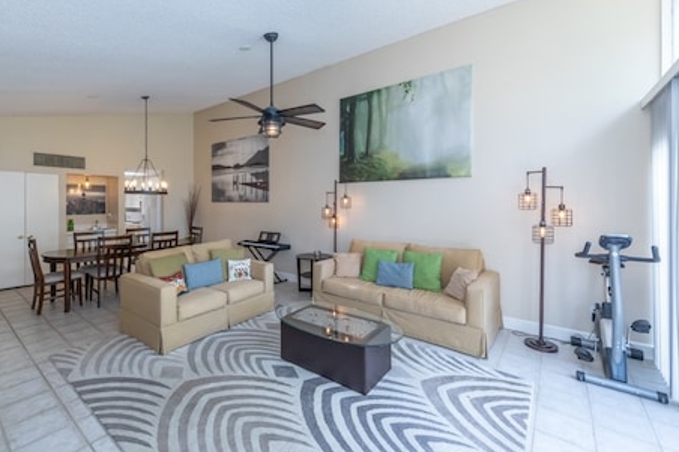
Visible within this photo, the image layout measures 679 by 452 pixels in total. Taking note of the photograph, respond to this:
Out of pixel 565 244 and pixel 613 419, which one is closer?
pixel 613 419

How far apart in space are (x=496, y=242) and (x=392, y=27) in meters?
2.82

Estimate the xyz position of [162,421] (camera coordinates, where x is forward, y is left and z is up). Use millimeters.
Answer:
(2471, 1213, -1317)

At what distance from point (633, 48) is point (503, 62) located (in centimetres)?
110

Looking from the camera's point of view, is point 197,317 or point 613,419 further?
point 197,317

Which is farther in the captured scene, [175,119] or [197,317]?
[175,119]

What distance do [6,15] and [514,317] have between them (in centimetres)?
548

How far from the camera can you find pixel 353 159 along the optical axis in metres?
5.30

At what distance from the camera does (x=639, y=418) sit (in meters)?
2.74

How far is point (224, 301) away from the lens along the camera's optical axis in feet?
13.1

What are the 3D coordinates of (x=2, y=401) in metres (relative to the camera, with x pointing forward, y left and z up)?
(2.60, 2.51, -1.30)

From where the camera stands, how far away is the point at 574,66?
145 inches

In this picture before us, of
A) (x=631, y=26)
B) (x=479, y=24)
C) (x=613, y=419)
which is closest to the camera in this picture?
(x=613, y=419)

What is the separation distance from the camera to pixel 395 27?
4.19m

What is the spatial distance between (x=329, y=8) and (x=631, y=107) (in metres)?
3.03

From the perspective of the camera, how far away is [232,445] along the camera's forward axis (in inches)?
89.7

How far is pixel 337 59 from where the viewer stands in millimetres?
5131

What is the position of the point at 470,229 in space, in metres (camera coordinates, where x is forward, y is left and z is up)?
(4.42, -1.55, -0.01)

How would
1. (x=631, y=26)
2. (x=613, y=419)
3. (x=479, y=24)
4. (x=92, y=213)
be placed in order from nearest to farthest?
(x=613, y=419) → (x=631, y=26) → (x=479, y=24) → (x=92, y=213)

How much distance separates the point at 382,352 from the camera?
304 cm

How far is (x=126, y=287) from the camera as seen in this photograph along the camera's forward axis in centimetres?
373

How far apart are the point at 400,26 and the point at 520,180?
2.27 metres

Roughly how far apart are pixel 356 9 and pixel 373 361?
3.34 metres
